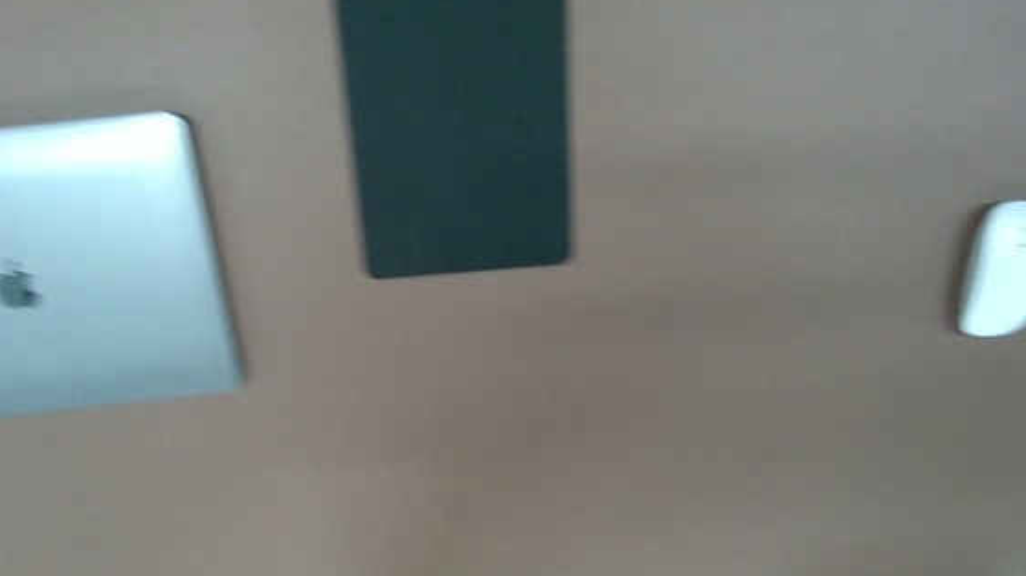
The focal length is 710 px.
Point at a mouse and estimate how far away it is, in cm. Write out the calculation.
Position in the image: (1004, 268)
Edges: (997, 336), (1022, 201)
Size in the image = √((1022 − 997)² + (336 − 201)²) = 137 px
Real size ≈ 11.1 cm
Depth = focal length × real size / size in the image = 710 × 11.1 / 137 = 57.5 cm
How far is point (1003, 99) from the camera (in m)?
0.547
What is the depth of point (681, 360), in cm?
60.0
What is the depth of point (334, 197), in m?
0.533
